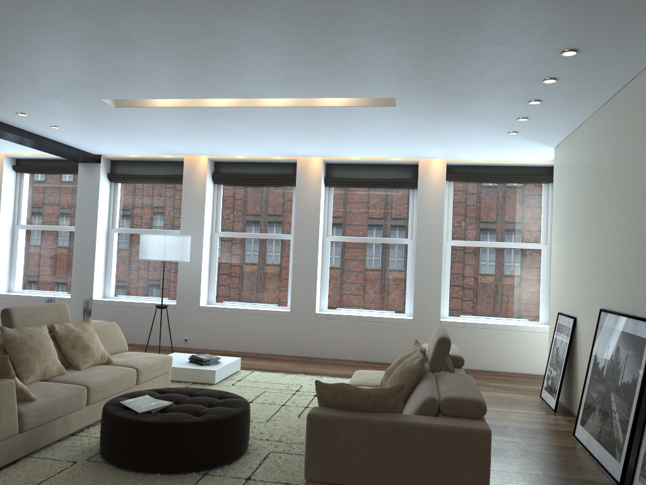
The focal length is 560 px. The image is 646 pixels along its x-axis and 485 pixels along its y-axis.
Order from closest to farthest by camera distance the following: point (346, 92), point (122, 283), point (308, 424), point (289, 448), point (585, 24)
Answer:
point (308, 424)
point (585, 24)
point (289, 448)
point (346, 92)
point (122, 283)

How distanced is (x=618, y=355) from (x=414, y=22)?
9.63ft

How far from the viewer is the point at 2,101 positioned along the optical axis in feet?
19.6

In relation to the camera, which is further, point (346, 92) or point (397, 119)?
point (397, 119)

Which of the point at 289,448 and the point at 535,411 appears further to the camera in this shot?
the point at 535,411

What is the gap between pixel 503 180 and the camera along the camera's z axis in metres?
8.27

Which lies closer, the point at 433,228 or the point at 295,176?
the point at 433,228

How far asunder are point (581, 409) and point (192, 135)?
540 centimetres

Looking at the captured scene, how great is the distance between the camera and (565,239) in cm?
631

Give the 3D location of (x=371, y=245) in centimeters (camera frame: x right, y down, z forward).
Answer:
(76, 5, 866)

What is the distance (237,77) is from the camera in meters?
4.86

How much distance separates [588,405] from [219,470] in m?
3.11

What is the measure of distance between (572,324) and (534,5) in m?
3.61

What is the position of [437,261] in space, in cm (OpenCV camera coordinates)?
(167, 28, 815)

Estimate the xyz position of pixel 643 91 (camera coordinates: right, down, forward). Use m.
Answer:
(2.42, -1.14, 4.21)

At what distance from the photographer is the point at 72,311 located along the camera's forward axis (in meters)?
9.10

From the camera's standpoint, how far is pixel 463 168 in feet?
27.7

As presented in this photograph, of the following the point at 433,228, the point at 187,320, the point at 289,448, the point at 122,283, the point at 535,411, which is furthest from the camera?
the point at 122,283

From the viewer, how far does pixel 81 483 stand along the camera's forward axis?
3406mm

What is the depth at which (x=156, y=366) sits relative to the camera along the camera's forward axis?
5.57m

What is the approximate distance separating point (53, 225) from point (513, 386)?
7.81 metres

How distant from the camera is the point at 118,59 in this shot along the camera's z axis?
14.9 ft

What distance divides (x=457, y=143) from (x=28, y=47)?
4758 millimetres
